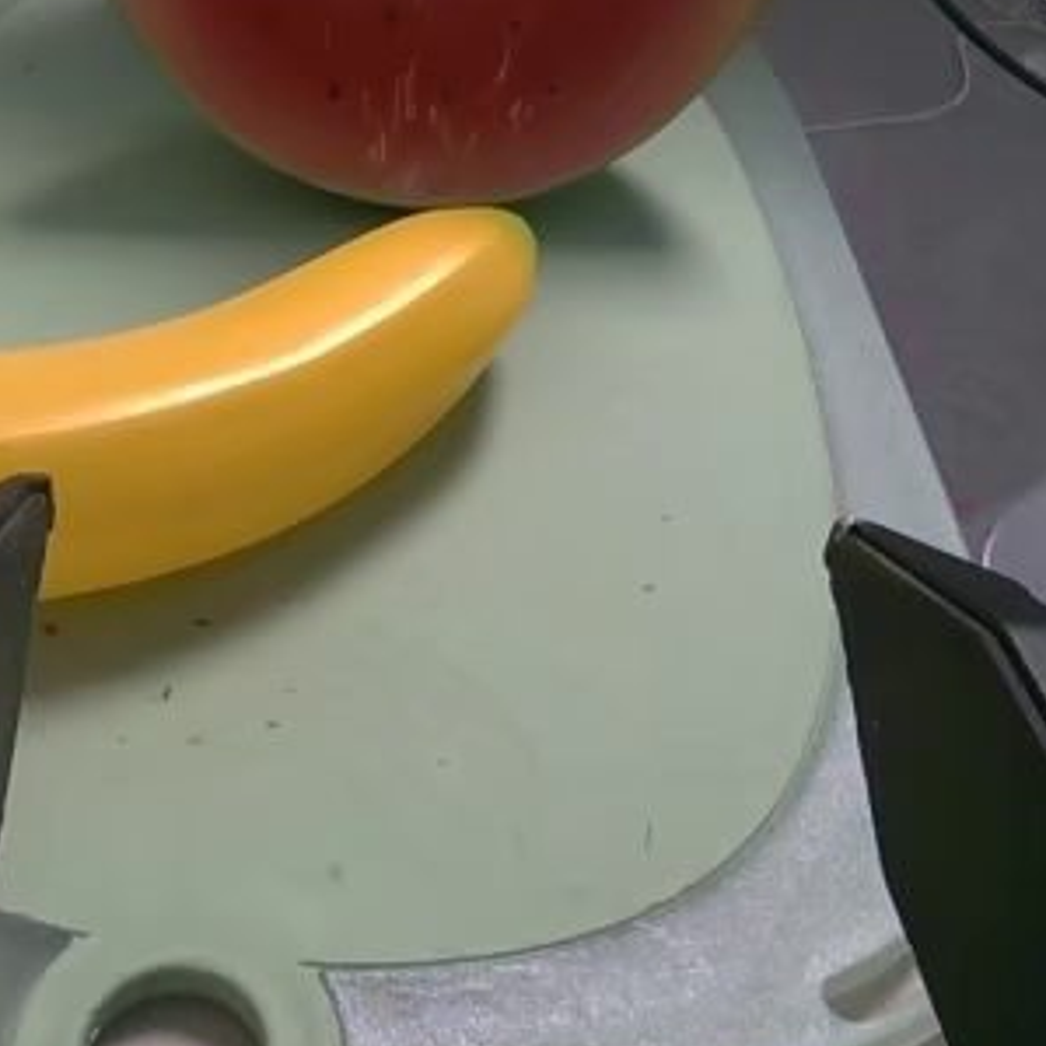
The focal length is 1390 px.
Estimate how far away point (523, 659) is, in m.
0.20
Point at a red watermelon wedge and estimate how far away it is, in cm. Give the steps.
Position in the image: (407, 33)
Endpoints: (138, 34), (739, 34)
Size in the image = 739 - 138 = 601 px
Actual size: about 11.8 cm
Distance = focal length * actual size / size in the image = 1390 * 11.8 / 601 = 27.3 cm
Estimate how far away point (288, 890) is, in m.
0.17
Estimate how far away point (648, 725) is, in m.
0.19
